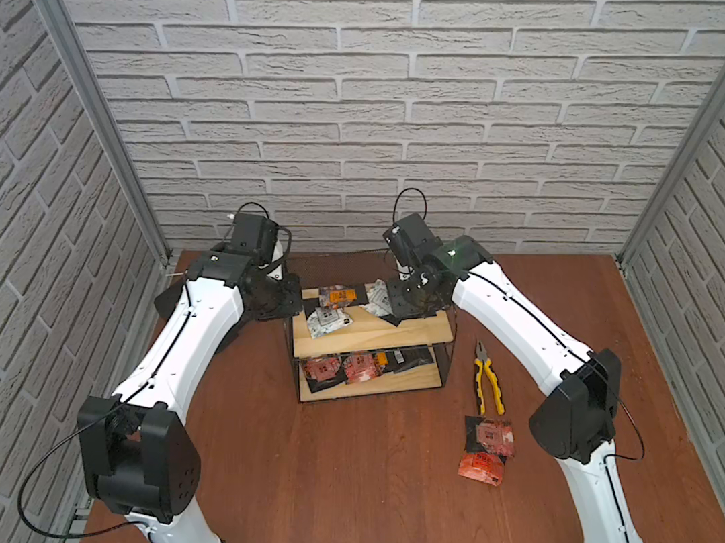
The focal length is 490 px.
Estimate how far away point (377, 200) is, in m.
1.147
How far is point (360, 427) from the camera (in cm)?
94.6
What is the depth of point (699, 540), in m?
0.822
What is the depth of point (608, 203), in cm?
115.0
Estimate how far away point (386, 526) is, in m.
0.830
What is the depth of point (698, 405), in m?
1.005
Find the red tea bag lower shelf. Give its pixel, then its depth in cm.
(317, 368), 99.4 cm
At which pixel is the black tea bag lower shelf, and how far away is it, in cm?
(398, 359), 101.0 cm
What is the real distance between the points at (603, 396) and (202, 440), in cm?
70.3
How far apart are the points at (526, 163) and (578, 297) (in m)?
0.337
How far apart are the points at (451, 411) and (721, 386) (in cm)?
51.7
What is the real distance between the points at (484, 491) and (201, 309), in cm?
60.1
